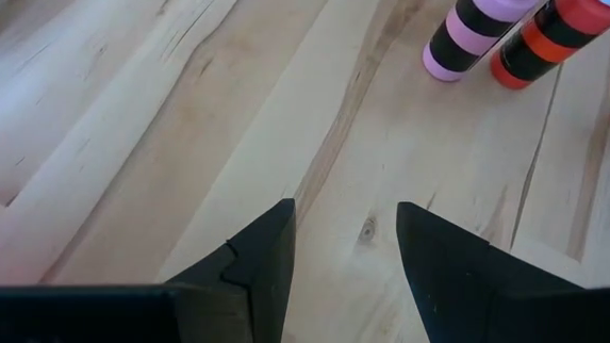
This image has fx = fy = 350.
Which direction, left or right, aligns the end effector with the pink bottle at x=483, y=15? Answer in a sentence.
Relative to the gripper, the pink bottle at x=483, y=15 is on the right.

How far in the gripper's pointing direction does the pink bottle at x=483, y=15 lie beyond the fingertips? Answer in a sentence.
The pink bottle at x=483, y=15 lies ahead of the gripper tips, along the gripper axis, by 96 millimeters.

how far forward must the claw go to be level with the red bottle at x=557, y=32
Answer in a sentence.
The approach-axis offset between the TCP and the red bottle at x=557, y=32 is 107 millimeters.

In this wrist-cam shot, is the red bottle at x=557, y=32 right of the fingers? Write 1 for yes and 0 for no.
1

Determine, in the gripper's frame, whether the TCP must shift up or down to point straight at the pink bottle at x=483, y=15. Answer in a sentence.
For pointing at the pink bottle at x=483, y=15, the required vertical shift in gripper coordinates is up.

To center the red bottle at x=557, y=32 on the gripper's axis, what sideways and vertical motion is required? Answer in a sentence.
Aligning the claw with the red bottle at x=557, y=32 in gripper coordinates takes 125 millimeters right and 54 millimeters up.

